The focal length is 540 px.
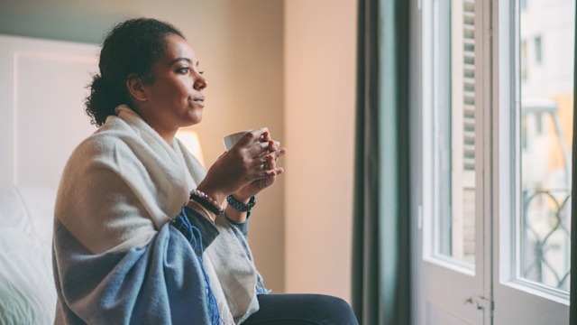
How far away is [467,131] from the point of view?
5.85ft

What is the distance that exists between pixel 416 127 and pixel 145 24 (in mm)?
1112

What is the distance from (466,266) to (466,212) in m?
0.18

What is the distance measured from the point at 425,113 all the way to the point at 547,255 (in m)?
0.66

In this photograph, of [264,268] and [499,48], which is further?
[264,268]

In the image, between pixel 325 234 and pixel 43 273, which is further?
pixel 325 234

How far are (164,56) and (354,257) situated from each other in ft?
3.92

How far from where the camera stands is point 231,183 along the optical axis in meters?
1.05

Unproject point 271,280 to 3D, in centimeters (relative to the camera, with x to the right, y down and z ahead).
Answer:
(-10, 68, 312)

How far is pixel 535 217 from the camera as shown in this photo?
59.7 inches

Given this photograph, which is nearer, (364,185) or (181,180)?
(181,180)

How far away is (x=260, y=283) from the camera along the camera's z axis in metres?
1.35

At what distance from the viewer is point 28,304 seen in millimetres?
1440

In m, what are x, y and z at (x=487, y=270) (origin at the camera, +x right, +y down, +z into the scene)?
(0.60, 0.32, 1.61)

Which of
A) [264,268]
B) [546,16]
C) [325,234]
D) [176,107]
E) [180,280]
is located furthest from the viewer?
[264,268]

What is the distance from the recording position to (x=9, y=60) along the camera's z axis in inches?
99.6

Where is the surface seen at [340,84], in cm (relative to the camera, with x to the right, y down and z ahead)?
(24, -36, 248)

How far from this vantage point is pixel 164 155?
112 cm

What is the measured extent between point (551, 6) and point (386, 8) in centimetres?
62

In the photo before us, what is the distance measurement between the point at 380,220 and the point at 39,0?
200 centimetres

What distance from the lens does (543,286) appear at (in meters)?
1.45

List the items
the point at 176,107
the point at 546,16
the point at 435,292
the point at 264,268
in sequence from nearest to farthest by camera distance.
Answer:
the point at 176,107, the point at 546,16, the point at 435,292, the point at 264,268

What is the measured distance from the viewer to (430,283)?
6.15 feet
